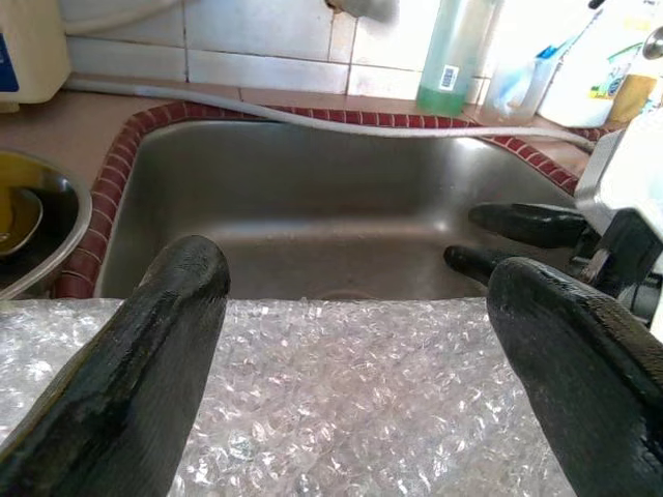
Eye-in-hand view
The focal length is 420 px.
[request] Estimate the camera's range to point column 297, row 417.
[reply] Around 121 mm
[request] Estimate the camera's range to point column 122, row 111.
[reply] Around 382 mm
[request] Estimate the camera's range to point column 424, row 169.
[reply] Around 515 mm
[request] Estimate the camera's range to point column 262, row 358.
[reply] Around 133 mm
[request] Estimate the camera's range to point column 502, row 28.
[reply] Around 543 mm
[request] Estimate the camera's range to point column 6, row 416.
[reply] Around 108 mm
